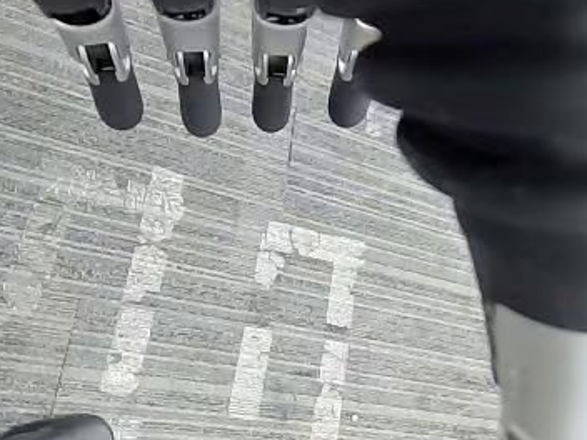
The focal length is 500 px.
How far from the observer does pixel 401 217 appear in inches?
30.18

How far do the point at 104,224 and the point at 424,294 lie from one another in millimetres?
458

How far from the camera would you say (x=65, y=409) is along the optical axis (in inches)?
23.02

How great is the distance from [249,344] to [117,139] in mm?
307

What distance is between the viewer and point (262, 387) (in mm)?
645

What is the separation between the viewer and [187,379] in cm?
61.4

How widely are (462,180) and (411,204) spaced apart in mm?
729

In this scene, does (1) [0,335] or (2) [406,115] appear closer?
(2) [406,115]

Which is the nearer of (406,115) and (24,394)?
(406,115)

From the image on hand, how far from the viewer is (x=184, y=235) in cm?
63.6

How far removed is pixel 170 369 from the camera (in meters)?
0.611

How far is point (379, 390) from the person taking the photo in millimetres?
708

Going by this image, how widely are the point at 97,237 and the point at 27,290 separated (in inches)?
3.62

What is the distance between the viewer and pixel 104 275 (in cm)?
61.5

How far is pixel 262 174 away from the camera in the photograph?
689mm

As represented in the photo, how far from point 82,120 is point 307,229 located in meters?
0.324

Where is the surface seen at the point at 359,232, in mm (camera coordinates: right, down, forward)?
(96, 16, 735)

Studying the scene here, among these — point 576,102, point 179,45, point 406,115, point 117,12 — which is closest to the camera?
point 576,102

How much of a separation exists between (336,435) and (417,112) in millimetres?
671

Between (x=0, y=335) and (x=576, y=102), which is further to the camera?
(x=0, y=335)

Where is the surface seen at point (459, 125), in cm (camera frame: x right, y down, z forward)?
(2.2, -1.2, 6.4)

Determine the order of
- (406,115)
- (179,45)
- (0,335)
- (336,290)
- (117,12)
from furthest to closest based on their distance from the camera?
1. (336,290)
2. (0,335)
3. (179,45)
4. (117,12)
5. (406,115)

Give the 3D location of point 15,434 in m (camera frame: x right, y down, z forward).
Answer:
(-0.293, 0.223, 0.564)
